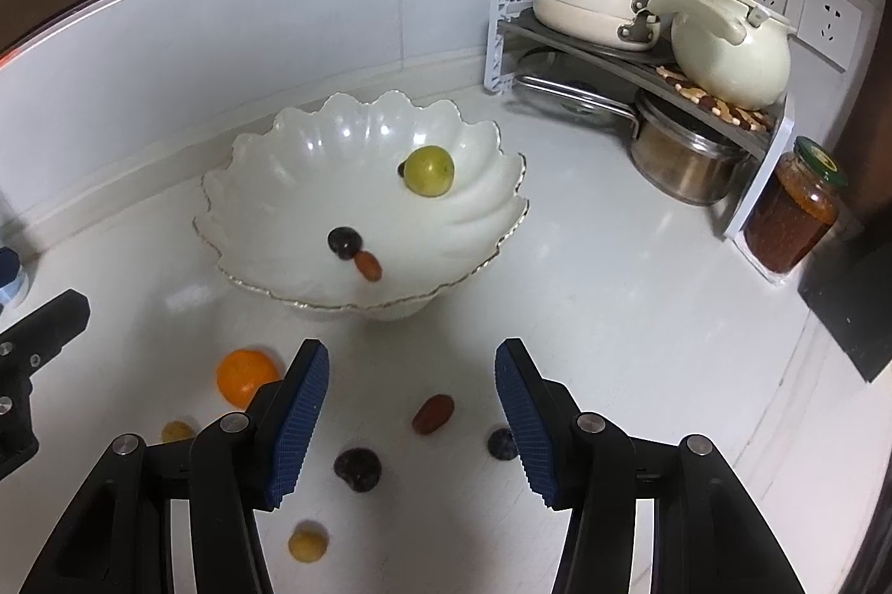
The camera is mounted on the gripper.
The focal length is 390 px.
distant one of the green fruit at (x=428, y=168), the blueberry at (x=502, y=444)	green fruit
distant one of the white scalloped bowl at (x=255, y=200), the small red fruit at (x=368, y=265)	white scalloped bowl
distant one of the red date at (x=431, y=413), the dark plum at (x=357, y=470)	red date
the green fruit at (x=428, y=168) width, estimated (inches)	2.0
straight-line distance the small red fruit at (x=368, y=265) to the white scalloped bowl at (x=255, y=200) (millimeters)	140
